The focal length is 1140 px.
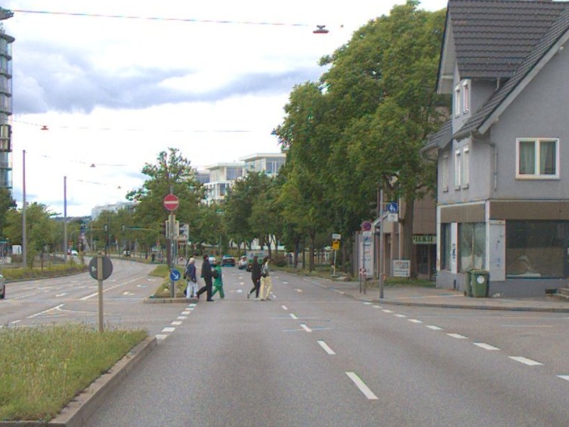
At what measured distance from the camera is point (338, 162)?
61.4 meters

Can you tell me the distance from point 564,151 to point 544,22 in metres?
7.26

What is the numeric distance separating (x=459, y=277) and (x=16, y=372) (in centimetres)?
4016

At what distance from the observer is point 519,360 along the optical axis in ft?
59.9

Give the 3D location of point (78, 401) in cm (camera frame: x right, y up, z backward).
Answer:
(-199, -173, -1098)

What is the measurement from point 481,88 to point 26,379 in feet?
127

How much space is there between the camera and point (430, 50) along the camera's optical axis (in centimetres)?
6030

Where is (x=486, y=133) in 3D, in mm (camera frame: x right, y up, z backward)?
(7897, 2972, -44820)

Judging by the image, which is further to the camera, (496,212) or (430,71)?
(430,71)

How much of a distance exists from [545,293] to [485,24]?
1160 cm

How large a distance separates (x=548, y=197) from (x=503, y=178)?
1.88 metres

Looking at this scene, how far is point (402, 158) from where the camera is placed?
61.2 meters

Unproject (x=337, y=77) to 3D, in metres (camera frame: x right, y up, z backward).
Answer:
(2.83, 7.01, -62.21)

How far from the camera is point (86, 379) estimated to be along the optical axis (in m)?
12.2

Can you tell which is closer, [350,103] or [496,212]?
[496,212]

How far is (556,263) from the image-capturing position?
145 ft

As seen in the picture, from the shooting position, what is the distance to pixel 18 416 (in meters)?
9.80

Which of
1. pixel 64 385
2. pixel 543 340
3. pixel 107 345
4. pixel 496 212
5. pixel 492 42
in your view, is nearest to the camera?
pixel 64 385

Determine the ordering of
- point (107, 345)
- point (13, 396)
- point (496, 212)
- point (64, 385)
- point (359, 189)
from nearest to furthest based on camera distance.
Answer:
1. point (13, 396)
2. point (64, 385)
3. point (107, 345)
4. point (496, 212)
5. point (359, 189)

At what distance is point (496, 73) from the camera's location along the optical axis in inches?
1846

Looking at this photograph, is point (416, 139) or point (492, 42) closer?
point (492, 42)

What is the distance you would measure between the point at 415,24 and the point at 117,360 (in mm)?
49487

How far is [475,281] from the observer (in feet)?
144
